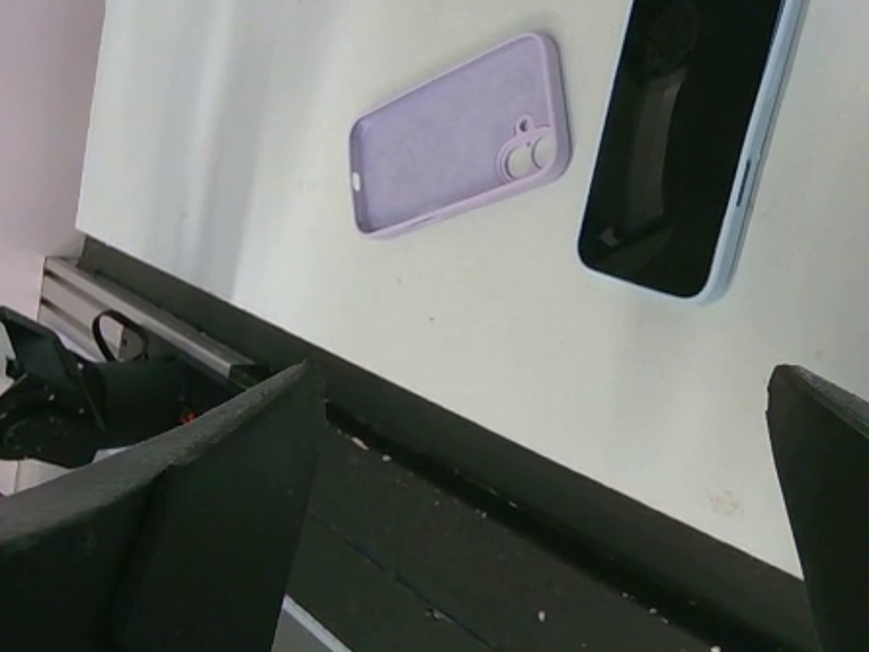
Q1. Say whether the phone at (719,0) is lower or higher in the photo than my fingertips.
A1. Higher.

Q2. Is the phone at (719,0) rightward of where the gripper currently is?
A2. Yes.

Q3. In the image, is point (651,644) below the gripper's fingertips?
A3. Yes.

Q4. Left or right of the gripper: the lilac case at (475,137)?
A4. Left.

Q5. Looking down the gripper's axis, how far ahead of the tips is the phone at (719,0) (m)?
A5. 0.200 meters.

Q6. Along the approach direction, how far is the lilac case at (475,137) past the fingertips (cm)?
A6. 23.3 centimeters.

